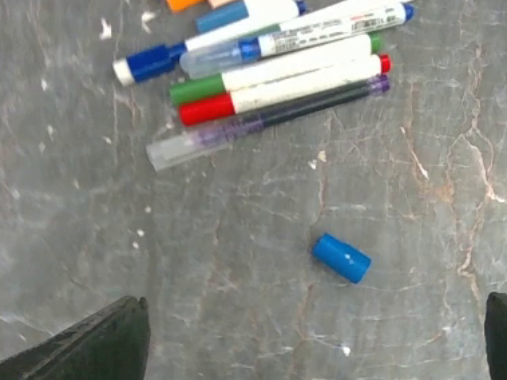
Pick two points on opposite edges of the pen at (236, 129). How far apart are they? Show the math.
Actual size ~ 14.0 cm
Endpoints: (150, 159), (387, 78)
Size in the image = sqrt((387 - 150)**2 + (159 - 78)**2) = 250 px
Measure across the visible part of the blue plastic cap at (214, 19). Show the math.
Actual size ~ 2.9 cm
Endpoints: (196, 26), (244, 8)
Size in the image = sqrt((244 - 196)**2 + (26 - 8)**2) = 51 px
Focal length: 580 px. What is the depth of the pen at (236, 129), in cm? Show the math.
Depth = focal length * actual size / size in the image = 580 * 14.0 / 250 = 32.5 cm
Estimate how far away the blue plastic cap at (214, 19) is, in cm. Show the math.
Depth = focal length * actual size / size in the image = 580 * 2.9 / 51 = 33.0 cm
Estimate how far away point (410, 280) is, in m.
0.329
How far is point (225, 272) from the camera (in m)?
0.323
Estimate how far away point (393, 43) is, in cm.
33.8
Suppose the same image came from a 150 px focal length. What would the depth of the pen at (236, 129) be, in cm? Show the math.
Depth = focal length * actual size / size in the image = 150 * 14.0 / 250 = 8.4 cm
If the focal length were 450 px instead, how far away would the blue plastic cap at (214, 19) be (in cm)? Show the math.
Depth = focal length * actual size / size in the image = 450 * 2.9 / 51 = 25.6 cm
